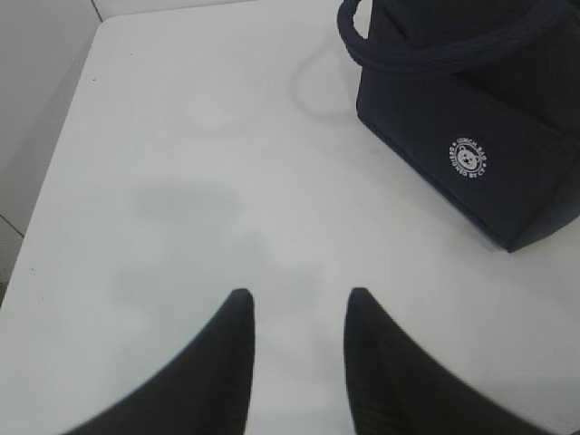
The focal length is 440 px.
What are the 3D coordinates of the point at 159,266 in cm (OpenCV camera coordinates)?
(-11.7, 5.7, 40.0)

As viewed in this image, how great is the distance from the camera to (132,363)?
353mm

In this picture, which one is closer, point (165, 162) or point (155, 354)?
point (155, 354)

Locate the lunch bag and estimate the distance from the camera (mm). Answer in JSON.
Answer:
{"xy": [471, 136], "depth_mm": 340}

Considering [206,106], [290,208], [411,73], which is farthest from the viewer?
[206,106]

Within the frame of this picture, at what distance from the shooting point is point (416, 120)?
389 mm

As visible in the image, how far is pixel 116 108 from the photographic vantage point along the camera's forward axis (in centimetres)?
52.5

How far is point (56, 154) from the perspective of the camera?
494mm

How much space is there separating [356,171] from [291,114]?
106mm

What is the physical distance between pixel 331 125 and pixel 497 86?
19.8cm

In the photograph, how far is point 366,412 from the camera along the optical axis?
3.60 inches

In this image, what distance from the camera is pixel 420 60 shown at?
0.27 metres

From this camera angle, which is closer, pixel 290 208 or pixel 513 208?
pixel 513 208

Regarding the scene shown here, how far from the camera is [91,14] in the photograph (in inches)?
24.25

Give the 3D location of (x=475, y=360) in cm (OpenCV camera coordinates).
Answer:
(13.4, 11.4, 32.7)

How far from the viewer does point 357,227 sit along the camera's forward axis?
1.318 feet

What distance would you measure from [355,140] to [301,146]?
0.06 metres

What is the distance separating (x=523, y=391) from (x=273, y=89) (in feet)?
1.24
